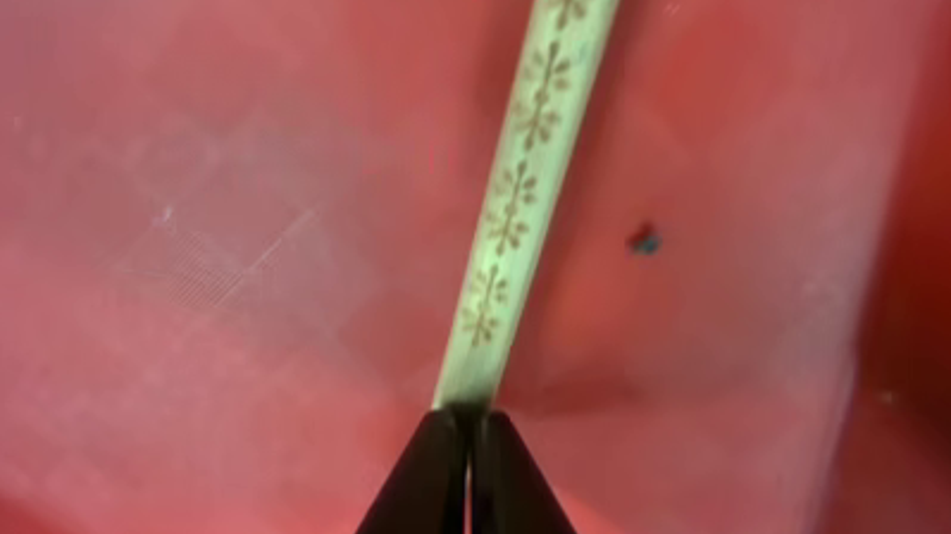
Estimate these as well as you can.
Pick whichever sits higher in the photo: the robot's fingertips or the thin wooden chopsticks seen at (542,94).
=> The thin wooden chopsticks seen at (542,94)
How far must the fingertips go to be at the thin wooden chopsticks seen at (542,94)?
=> Around 4.5 cm
